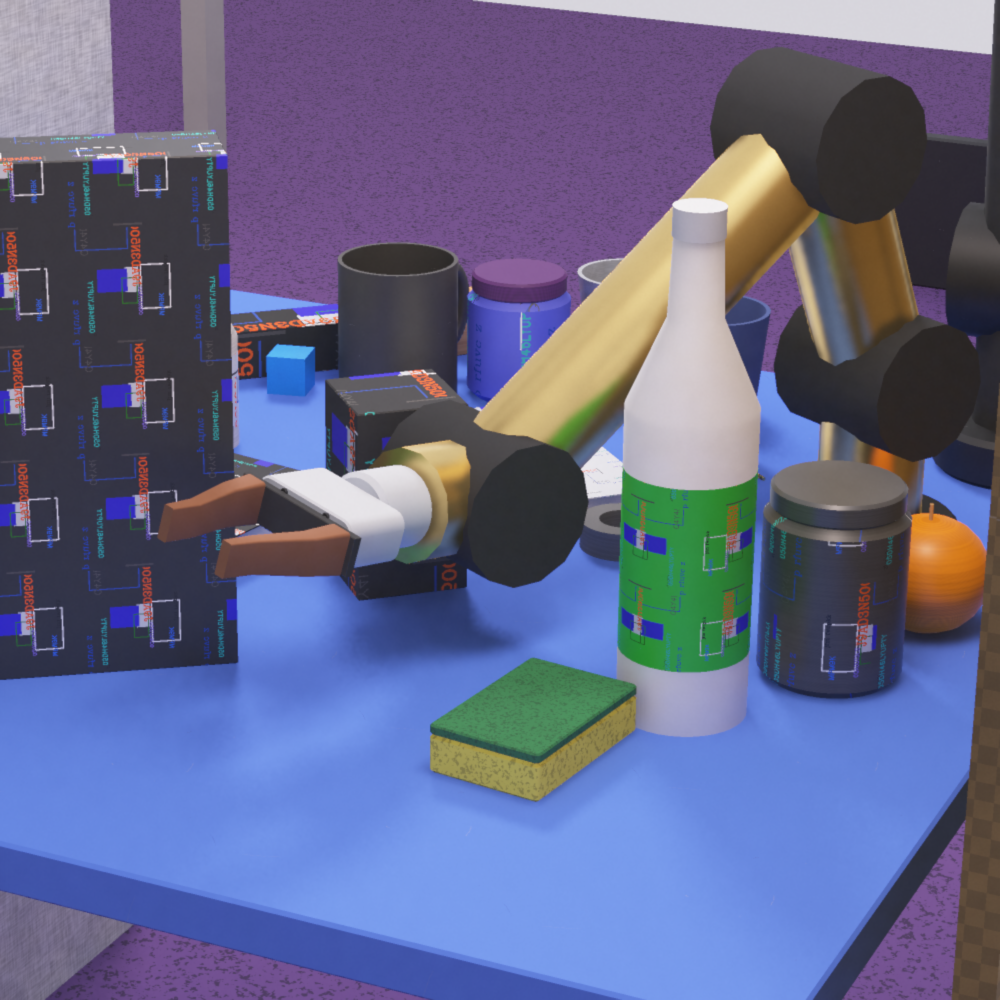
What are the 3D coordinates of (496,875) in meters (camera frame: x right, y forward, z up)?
(-0.002, 1.490, -0.193)

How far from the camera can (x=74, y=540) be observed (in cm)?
168.3

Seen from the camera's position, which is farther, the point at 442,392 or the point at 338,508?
the point at 442,392

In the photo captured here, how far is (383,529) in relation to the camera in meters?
1.630

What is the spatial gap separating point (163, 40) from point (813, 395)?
4734 mm

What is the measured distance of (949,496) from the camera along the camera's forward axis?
79.14 inches

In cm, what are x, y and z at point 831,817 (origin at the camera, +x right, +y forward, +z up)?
(17.8, 155.5, -17.0)

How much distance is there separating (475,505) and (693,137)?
13.130 feet

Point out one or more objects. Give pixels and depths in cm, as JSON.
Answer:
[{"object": "block", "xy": [290, 370], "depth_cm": 218.6}]

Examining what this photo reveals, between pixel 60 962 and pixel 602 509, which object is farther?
pixel 60 962

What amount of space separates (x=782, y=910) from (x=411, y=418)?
0.443 meters

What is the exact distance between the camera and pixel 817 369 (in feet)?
5.994

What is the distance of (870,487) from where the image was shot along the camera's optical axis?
1.681 metres

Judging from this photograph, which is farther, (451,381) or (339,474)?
(451,381)

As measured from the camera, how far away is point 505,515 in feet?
5.597

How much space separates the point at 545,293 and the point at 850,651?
0.554m

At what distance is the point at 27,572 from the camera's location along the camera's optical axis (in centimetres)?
168.5

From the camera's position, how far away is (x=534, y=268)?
2.181 meters
